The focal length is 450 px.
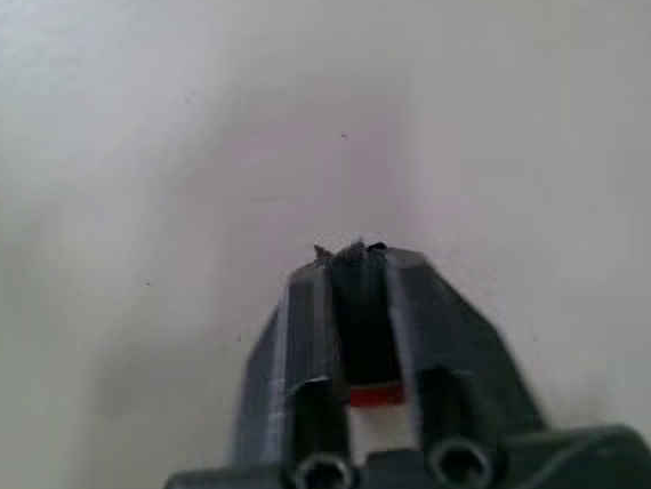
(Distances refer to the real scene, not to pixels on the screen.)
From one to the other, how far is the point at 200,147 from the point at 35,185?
4.3 cm

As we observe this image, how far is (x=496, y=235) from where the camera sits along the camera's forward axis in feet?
0.379

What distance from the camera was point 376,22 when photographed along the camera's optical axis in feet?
0.422

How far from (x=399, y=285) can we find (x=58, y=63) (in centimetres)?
11.1

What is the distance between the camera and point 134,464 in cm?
9.8

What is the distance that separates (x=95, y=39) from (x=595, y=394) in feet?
0.522

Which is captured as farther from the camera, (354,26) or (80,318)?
(354,26)

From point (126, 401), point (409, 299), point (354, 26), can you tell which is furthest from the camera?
point (354, 26)

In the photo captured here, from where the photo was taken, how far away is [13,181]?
113 mm

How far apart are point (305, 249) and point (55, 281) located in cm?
6.2

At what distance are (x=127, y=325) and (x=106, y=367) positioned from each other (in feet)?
0.035

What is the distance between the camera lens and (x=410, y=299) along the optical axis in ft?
0.252

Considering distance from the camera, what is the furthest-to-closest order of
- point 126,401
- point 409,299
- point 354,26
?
1. point 354,26
2. point 126,401
3. point 409,299

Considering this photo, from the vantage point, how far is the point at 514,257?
114mm

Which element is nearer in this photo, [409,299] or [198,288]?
[409,299]

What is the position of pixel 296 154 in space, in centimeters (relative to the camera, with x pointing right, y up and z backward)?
(-0.8, 2.3, -11.8)

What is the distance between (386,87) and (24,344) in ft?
0.370

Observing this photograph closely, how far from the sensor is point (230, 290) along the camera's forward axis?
109mm

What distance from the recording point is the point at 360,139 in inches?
4.73

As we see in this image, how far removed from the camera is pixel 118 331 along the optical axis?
4.15 inches

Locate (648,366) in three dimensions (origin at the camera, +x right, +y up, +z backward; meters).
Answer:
(0.078, -0.029, -0.110)

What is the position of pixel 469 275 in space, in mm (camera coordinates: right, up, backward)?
(36, -8, -112)

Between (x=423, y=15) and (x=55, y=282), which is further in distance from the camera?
(x=423, y=15)
